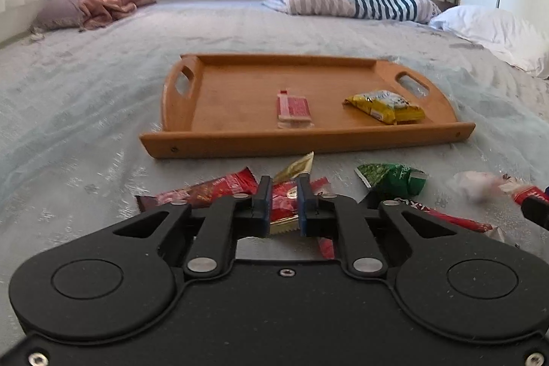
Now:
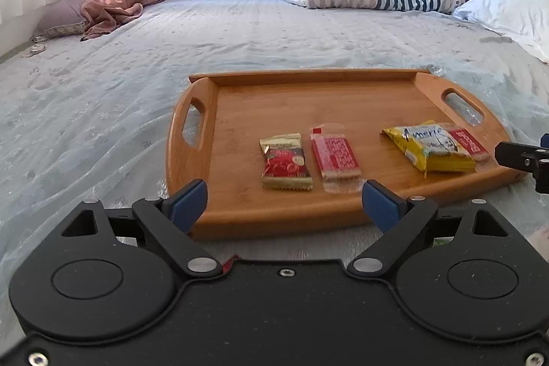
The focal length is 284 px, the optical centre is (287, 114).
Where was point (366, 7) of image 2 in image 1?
[344, 15]
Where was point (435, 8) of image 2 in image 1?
[411, 18]
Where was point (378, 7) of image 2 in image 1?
[356, 16]
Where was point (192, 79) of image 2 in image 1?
[183, 56]
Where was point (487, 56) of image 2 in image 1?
[454, 57]
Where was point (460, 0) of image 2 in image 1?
[437, 11]
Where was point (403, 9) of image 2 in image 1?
[380, 18]
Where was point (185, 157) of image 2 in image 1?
[177, 100]
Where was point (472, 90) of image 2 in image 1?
[425, 75]
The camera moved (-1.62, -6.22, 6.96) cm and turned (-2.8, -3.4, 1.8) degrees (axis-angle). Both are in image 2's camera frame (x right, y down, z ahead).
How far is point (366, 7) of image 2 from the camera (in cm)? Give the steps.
In image 1: (344, 15)
Lens distortion: too large to triangulate
Estimated depth: about 109.8 cm
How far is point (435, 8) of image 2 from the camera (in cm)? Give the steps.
In image 1: (411, 18)
Lens distortion: too large to triangulate
Estimated depth: about 117.7 cm
